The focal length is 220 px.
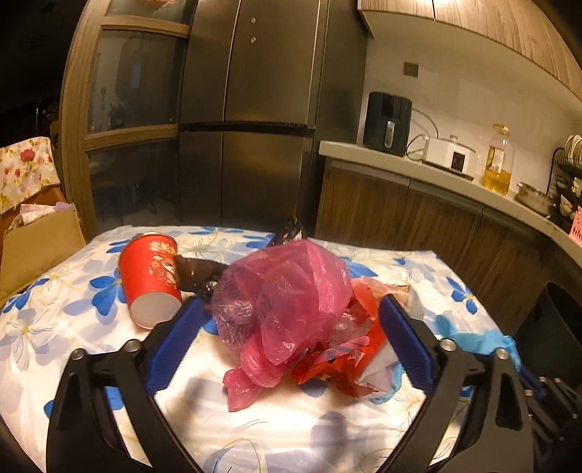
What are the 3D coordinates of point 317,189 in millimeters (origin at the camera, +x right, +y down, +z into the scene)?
(109, -190, 861)

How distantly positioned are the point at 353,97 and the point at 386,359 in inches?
45.29

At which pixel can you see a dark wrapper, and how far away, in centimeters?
(198, 273), 19.4 centimeters

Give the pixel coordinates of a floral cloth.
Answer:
(26,171)

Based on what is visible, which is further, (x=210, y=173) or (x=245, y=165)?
(x=210, y=173)

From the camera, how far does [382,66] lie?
3.074 feet

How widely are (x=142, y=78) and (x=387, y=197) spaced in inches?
48.76

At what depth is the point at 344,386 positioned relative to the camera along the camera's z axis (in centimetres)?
13.5

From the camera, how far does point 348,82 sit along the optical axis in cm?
82.2

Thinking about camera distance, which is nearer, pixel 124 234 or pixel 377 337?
pixel 377 337

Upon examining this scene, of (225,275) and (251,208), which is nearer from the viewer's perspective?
(225,275)

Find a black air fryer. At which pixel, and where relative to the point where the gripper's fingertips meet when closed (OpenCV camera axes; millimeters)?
[387, 124], offset (441, -544, 714)

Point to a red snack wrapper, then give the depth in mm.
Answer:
[346,364], 126 mm

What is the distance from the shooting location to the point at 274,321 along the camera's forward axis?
111 mm

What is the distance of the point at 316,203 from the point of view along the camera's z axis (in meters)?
0.894

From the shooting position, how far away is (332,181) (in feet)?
2.655

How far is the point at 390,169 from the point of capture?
67.3 centimetres

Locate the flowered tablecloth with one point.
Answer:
[66,313]

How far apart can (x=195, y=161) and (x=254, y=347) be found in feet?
3.298

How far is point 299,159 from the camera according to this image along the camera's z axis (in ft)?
2.309

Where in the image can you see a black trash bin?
[557, 328]

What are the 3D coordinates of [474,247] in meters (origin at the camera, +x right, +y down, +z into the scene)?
(0.663, 0.035, 0.606)

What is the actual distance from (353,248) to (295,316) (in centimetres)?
35.1
